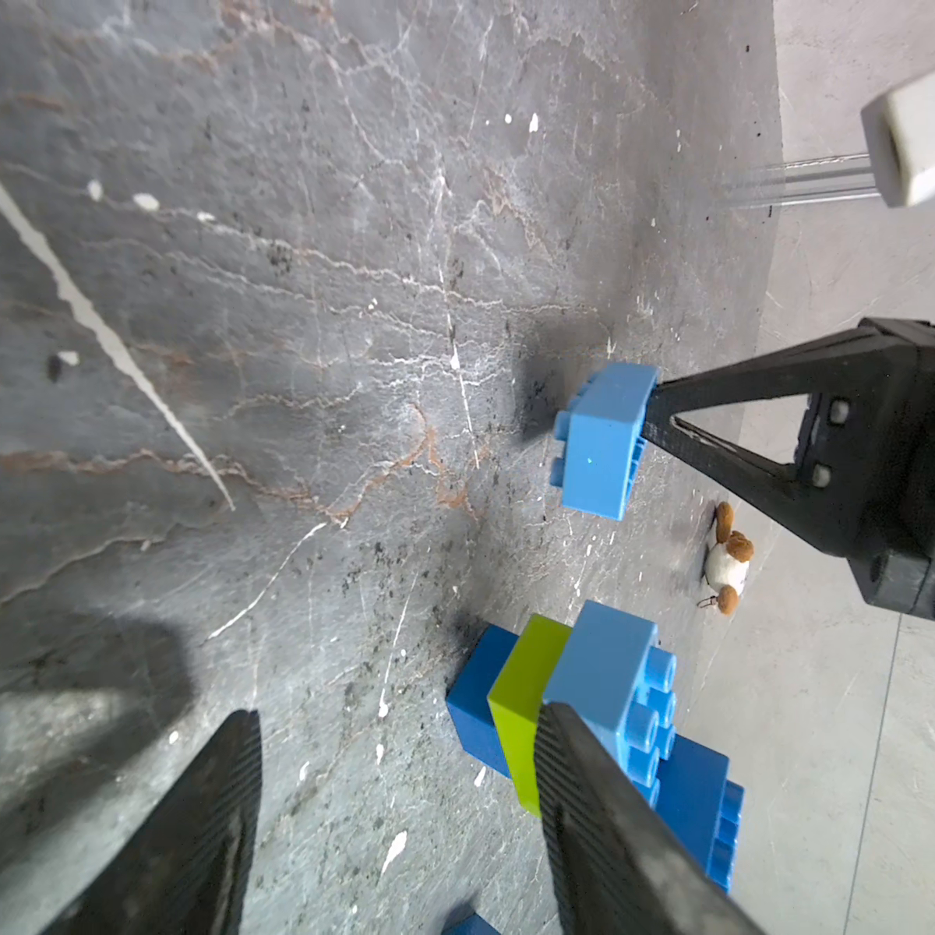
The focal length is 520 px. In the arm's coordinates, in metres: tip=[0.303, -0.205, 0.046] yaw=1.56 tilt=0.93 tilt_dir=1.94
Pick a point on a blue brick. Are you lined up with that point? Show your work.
Blue brick: at (471, 715)
Spot straight below the gripper: (282, 673)
Offset right in the image ≈ 0.067 m
Offset up in the image ≈ -0.042 m
Image right, in the arm's axes = (cos(yaw), sin(yaw)) = (cos(1.56), sin(1.56)) = (0.011, 1.000)
Image up, in the arm's axes = (-sin(yaw), cos(yaw)) = (-1.000, 0.011)
Move = offset right · image right + offset up · image up = 0.067 · (0.011, 1.000) + (-0.042) · (-1.000, 0.011) = (0.043, 0.067) m
Goal = tip + move = (0.303, -0.205) + (0.043, 0.067) = (0.346, -0.138) m
Length of the move = √(0.043² + 0.067²) = 0.080 m
Lined up (within 0.02 m)? 0.080 ≥ 0.02, so no
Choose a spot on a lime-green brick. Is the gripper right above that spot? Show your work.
Lime-green brick: at (523, 679)
Spot straight below the gripper: (282, 673)
Offset right in the image ≈ 0.068 m
Offset up in the image ≈ -0.024 m
Image right, in the arm's axes = (cos(yaw), sin(yaw)) = (cos(1.56), sin(1.56)) = (0.011, 1.000)
Image up, in the arm's axes = (-sin(yaw), cos(yaw)) = (-1.000, 0.011)
Move = offset right · image right + offset up · image up = 0.068 · (0.011, 1.000) + (-0.024) · (-1.000, 0.011) = (0.025, 0.068) m
Goal = tip + move = (0.303, -0.205) + (0.025, 0.068) = (0.328, -0.137) m
Length of the move = √(0.025² + 0.068²) = 0.072 m
Lined up (within 0.02 m)? 0.072 ≥ 0.02, so no
